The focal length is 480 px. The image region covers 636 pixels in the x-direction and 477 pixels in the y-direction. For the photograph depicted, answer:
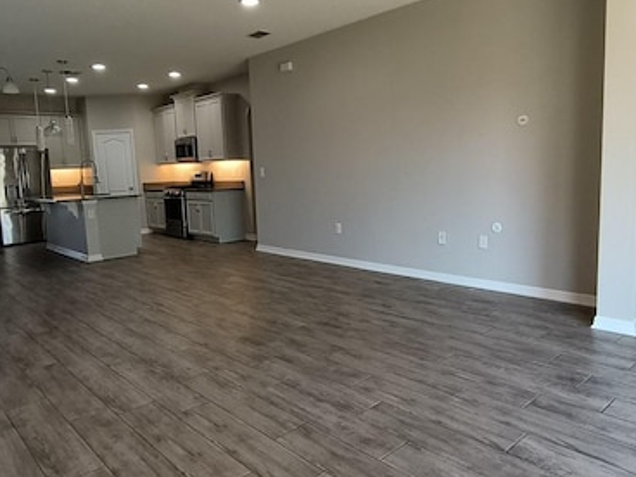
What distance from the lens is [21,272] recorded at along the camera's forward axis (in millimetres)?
6234

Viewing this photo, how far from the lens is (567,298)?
13.7 feet

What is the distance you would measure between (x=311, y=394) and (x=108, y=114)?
351 inches

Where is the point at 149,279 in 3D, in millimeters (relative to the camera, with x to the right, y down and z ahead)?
(-1982, 468, 5639)

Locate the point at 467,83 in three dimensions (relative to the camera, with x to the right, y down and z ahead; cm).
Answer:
(142, -148, 459)

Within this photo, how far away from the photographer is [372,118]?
5493mm

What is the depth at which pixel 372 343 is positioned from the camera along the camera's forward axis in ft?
11.3

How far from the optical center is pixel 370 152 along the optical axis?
557 centimetres

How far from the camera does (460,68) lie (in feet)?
15.2

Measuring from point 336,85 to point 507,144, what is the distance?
2313 mm

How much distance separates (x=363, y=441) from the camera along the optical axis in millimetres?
2238

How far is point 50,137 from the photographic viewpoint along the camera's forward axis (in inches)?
375

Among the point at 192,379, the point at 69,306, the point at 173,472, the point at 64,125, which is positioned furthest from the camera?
the point at 64,125

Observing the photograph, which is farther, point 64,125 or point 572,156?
point 64,125

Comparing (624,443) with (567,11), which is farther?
(567,11)

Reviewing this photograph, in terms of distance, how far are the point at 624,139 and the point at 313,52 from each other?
385cm

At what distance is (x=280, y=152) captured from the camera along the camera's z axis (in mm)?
6753

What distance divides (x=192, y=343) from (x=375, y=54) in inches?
145

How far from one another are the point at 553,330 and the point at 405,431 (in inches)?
71.4

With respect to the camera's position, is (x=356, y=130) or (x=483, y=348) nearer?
(x=483, y=348)

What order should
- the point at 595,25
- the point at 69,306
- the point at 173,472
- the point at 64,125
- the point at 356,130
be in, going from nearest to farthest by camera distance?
the point at 173,472 → the point at 595,25 → the point at 69,306 → the point at 356,130 → the point at 64,125

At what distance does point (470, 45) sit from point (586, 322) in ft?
8.68

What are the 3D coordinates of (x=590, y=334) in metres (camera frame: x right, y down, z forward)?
(1.93, 0.68, 3.46)
